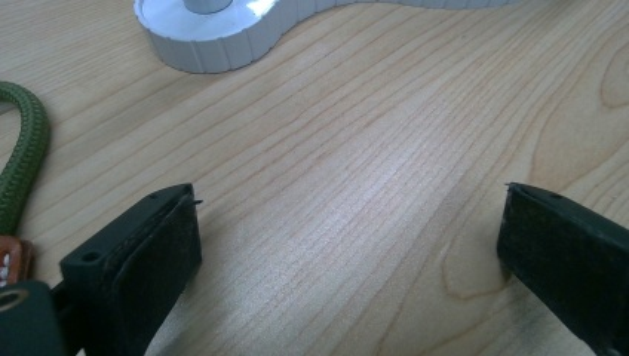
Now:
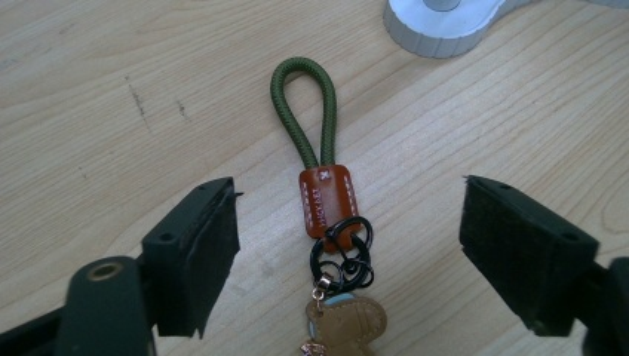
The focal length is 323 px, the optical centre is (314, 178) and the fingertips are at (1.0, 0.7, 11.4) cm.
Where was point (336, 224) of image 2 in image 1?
out of view
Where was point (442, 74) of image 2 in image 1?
[215, 93]
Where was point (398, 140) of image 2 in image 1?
[136, 186]
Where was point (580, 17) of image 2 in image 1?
[393, 19]
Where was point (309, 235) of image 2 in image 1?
out of view
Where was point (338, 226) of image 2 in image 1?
out of view
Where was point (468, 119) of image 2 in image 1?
[244, 147]
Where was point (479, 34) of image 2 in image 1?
[255, 37]
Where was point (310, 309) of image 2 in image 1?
out of view
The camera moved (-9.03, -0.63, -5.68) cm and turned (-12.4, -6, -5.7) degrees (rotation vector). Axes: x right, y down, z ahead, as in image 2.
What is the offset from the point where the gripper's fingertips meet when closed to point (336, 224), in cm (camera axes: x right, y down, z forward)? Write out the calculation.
In image 1: out of view, so can't triangulate
Estimated depth ≈ 14.5 cm
Right of the camera = (x - centre x) · depth / focal length = (336 - 314) · 14.5 / 323 = 1.0 cm
Down from the camera = (y - centre y) · depth / focal length = (224 - 178) · 14.5 / 323 = 2.1 cm
Offset = (right, down, depth) - fingertips = (1.0, 2.1, 14.5) - (1.0, 0.7, 11.4) = (0.0, 1.4, 3.1) cm
Between the fingers? no
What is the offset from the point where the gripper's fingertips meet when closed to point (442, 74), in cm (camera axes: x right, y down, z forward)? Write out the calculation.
In image 1: (215, 93)
Lens distortion: small
With the camera's turn undone = (215, 93) rotated by (12.4, 6, 5.7) degrees = (257, 7)
Shift in x = 257 - 442 = -185 px
Pixels from centre = 257 - 314 = -57 px
Depth = (focal length · move right - pixels from centre · move ahead) / shift = (323 · (-9.03) - (-57) · (-5.68)) / (-185) = (-2916.69 - 323.76) / (-185) = -3240.45 / (-185) = 17.5 cm
Right of the camera = (x - centre x) · depth / focal length = (442 - 314) · 17.5 / 323 = 6.9 cm
Down from the camera = (y - centre y) · depth / focal length = (74 - 178) · 17.5 / 323 = -5.6 cm
Offset = (right, down, depth) - fingertips = (6.9, -5.6, 17.5) - (1.0, 0.7, 11.4) = (5.9, -6.3, 6.1) cm
Between the fingers? no
